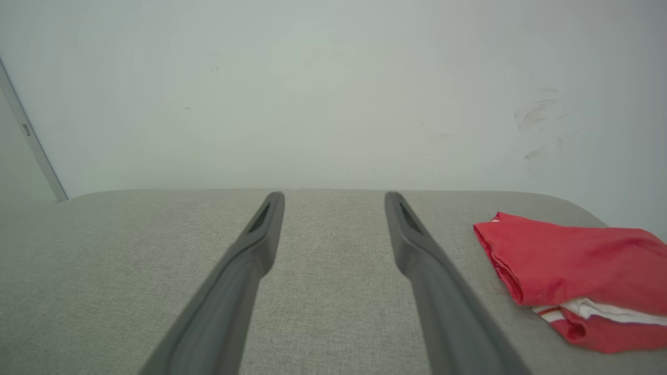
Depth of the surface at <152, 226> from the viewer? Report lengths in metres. 0.415 m.
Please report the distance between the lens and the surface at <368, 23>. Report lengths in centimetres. 53.5 cm.
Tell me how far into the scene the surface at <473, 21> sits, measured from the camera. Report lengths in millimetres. 502 mm.
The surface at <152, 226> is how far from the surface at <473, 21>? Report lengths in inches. 27.9 in.
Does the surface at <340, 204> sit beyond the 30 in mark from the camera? No.
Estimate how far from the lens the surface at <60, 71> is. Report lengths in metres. 0.701 m.
